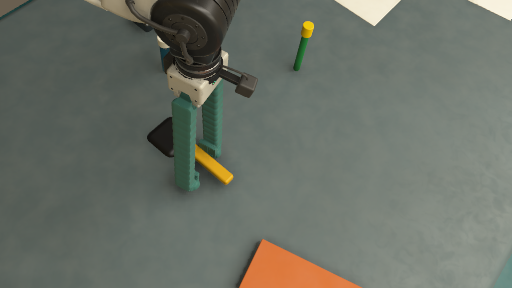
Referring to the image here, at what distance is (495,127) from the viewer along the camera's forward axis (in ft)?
3.48

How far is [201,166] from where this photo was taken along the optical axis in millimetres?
937

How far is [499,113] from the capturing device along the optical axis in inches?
42.55

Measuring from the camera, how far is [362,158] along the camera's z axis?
98.4 centimetres

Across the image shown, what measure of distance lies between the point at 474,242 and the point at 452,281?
3.92 inches

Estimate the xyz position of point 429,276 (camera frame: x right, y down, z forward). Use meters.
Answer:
(0.329, 0.251, 0.874)

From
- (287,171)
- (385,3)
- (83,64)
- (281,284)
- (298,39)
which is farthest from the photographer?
(385,3)

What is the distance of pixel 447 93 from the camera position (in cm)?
109.4

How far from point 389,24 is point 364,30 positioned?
0.07 m

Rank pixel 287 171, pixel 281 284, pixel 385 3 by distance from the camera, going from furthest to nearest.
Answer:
1. pixel 385 3
2. pixel 287 171
3. pixel 281 284

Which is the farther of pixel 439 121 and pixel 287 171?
pixel 439 121

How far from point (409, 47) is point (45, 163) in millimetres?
882

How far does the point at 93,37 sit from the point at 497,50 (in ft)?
3.29

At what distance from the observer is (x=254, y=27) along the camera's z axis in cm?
113.4

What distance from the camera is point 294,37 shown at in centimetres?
113.1

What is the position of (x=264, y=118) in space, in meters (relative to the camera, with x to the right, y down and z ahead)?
(0.019, -0.056, 1.008)

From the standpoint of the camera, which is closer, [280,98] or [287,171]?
[287,171]

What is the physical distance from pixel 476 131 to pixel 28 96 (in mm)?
990

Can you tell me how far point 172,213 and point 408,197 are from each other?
0.48m

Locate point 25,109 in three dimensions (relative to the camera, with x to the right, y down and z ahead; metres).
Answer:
(-0.481, -0.072, 0.960)

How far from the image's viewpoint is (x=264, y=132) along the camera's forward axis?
3.251 ft

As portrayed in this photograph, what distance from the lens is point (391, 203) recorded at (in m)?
0.94
